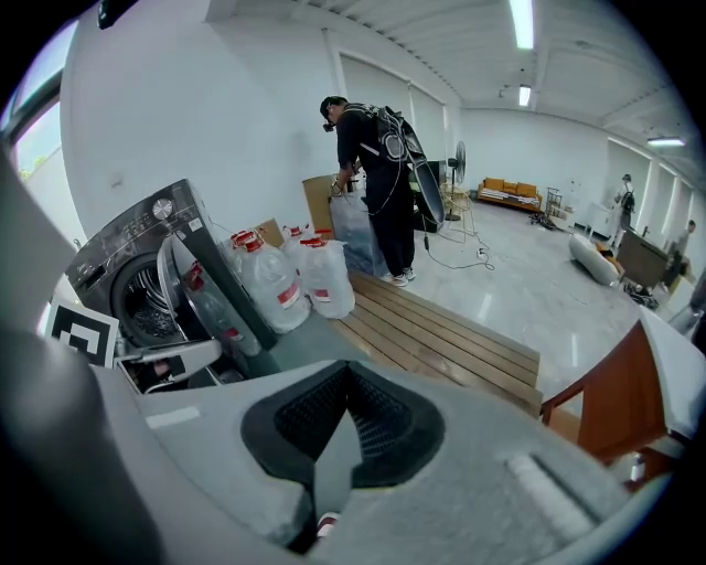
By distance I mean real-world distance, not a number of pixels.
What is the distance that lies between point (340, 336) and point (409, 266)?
0.989 meters

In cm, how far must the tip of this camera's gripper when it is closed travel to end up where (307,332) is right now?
82.7

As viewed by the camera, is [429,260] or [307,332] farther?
[429,260]

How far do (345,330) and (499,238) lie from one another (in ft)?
8.780

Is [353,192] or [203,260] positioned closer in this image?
[203,260]

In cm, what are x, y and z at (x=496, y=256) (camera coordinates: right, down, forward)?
(182.5, -28.8, 166.1)

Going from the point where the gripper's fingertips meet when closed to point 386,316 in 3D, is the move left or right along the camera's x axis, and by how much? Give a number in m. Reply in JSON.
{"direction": "right", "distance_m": 0.238}

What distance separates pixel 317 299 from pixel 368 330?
1.161 feet

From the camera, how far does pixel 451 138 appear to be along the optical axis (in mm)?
3055

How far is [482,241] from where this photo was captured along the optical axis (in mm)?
1997

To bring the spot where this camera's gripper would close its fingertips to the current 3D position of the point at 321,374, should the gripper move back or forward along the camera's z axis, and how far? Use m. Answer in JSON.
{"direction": "back", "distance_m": 0.020}

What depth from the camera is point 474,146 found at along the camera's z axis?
2.979 m

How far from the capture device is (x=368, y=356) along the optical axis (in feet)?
2.517

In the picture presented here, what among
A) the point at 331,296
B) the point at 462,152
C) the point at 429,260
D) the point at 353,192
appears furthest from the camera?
the point at 462,152

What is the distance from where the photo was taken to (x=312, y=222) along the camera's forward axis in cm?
155.5

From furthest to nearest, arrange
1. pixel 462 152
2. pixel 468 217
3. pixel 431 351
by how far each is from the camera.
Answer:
pixel 468 217 → pixel 462 152 → pixel 431 351

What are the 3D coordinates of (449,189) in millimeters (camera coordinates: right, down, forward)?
(1980, -1796, 2779)

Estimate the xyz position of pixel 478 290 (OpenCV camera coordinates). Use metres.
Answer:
(1.172, 0.100, 1.299)

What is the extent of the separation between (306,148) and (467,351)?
1884 millimetres

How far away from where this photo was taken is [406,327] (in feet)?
3.020

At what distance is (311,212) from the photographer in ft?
4.892

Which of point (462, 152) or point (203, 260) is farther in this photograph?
point (462, 152)

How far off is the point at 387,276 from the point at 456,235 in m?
1.557

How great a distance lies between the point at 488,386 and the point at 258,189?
6.160 feet

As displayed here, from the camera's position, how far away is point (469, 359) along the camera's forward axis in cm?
68.9

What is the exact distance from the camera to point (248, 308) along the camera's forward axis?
2.150 feet

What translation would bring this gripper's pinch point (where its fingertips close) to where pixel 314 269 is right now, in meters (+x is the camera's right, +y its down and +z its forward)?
(-0.176, -0.106, 0.763)
